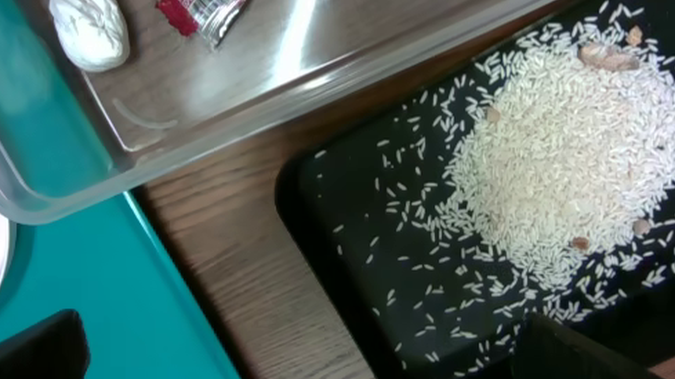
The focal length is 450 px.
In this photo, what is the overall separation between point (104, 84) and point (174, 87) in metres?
0.040

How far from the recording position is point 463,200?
264 millimetres

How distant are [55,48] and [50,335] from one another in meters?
0.205

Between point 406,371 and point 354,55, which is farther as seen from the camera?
point 406,371

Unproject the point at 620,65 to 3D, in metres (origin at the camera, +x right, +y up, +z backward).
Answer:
(0.152, 0.067, -0.251)

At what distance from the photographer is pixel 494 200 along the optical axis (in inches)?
10.37

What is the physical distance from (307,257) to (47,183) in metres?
0.157

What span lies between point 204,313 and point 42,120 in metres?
0.147

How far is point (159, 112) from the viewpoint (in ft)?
0.800

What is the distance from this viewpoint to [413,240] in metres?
0.267

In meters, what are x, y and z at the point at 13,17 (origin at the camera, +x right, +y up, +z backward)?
(-0.172, 0.091, -0.218)

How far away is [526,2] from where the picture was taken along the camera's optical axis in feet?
0.498

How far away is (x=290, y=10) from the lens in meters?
0.239

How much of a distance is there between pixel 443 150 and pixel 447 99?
28 mm

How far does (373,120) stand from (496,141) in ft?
0.227

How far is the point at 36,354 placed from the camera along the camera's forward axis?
7.5 centimetres

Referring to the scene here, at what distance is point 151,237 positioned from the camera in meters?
0.247

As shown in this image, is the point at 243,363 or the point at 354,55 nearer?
the point at 354,55

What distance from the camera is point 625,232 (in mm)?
274

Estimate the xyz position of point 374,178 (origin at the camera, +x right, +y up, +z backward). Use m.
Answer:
(0.020, 0.007, -0.258)
